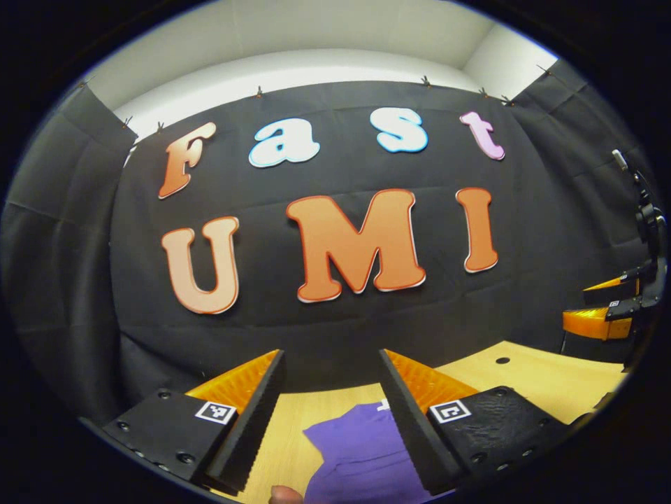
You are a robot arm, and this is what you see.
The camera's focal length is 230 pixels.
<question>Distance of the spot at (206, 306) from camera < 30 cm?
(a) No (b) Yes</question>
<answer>a</answer>
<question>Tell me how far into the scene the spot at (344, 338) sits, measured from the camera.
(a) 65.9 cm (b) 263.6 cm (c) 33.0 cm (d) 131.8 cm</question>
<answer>a</answer>
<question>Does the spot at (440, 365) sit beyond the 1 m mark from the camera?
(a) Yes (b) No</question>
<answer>b</answer>
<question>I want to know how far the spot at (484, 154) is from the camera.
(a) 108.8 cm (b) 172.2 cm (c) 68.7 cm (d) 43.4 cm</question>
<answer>c</answer>
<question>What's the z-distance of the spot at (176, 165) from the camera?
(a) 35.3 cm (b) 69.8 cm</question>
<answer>b</answer>
